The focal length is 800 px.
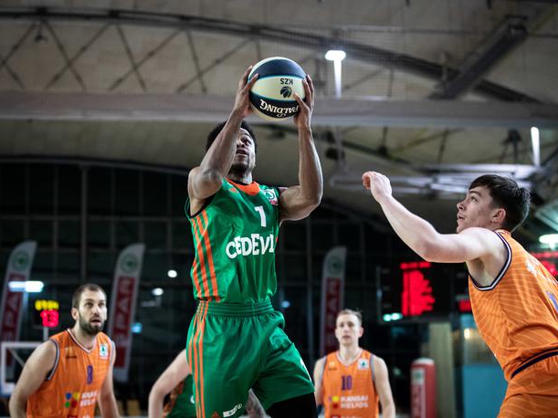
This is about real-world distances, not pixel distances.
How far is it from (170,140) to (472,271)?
64.7 ft

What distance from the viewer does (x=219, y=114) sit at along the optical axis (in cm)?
1355

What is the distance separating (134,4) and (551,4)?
7.40 metres

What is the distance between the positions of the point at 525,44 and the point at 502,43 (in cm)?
64

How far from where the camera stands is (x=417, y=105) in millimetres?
13634

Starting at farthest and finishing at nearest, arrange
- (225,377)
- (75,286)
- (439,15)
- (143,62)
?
(75,286)
(143,62)
(439,15)
(225,377)

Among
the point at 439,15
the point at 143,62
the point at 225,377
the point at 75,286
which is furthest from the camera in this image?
the point at 75,286

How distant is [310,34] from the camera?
1504 cm

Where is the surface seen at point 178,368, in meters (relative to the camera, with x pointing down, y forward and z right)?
(1.30, 6.53, -0.82)

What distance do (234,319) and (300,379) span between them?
44 centimetres

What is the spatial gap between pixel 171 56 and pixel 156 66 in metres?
0.51

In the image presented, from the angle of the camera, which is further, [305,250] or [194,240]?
[305,250]

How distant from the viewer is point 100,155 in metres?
24.8

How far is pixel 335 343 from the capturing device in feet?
78.8

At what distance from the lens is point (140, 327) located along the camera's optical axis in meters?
24.8

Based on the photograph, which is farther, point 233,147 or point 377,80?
point 377,80

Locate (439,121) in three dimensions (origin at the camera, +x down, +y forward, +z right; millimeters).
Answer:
(-1502, 13797, 2769)

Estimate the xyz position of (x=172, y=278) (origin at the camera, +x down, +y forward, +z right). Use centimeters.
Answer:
(220, 2528, -337)

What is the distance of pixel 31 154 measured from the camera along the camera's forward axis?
80.9 feet

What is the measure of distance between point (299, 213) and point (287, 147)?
1800 centimetres

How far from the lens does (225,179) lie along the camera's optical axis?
423 cm

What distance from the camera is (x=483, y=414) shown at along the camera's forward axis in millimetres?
17581

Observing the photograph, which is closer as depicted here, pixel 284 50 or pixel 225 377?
pixel 225 377
